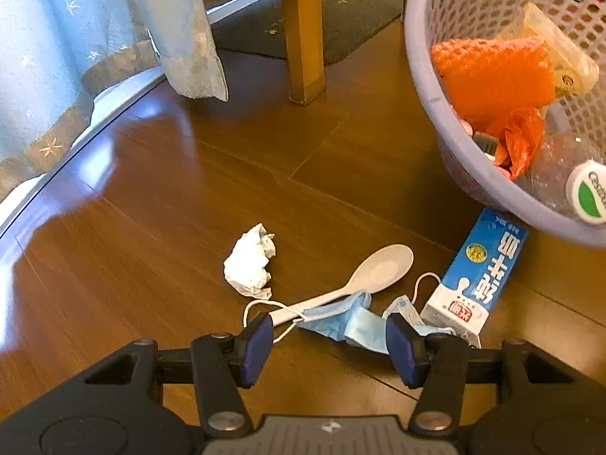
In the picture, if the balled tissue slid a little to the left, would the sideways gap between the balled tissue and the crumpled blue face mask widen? yes
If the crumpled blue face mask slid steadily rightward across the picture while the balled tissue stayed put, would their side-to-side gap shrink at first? no
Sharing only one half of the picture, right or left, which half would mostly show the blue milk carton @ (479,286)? right
